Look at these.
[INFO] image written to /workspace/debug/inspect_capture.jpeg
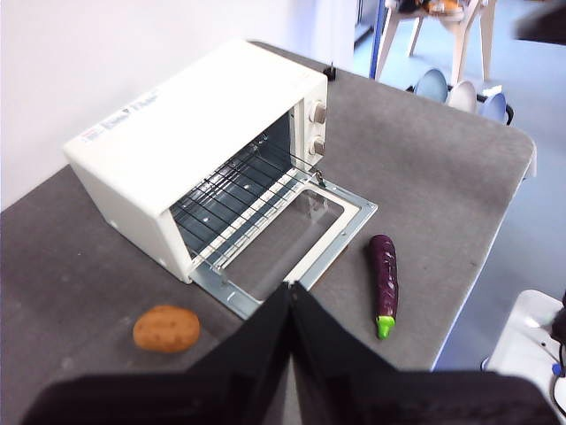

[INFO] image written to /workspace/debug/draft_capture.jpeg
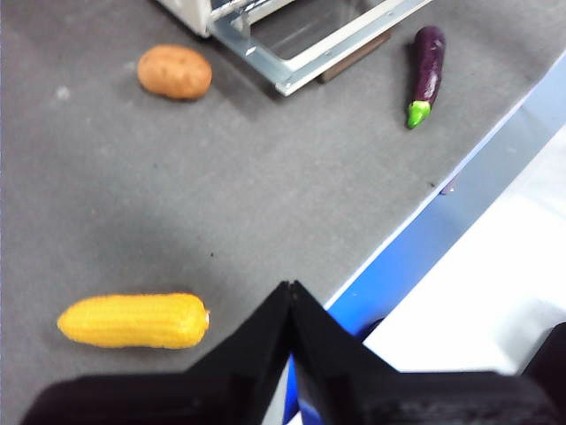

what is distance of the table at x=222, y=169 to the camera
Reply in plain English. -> Approximately 19 inches.
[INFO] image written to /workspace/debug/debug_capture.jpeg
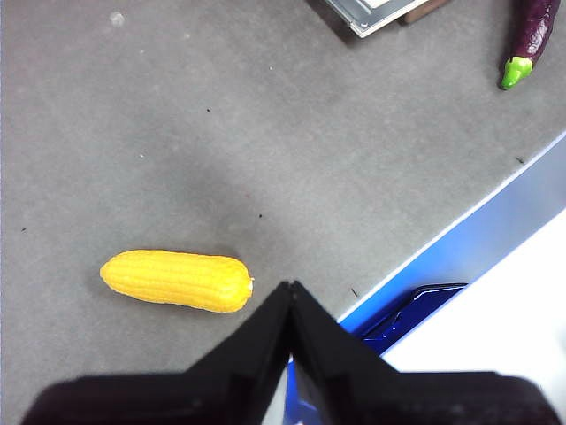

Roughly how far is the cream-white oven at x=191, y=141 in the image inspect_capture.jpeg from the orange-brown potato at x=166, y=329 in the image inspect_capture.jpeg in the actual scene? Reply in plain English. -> About 10 inches apart.
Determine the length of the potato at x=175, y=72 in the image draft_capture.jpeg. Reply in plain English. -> Around 4 inches, longest side.
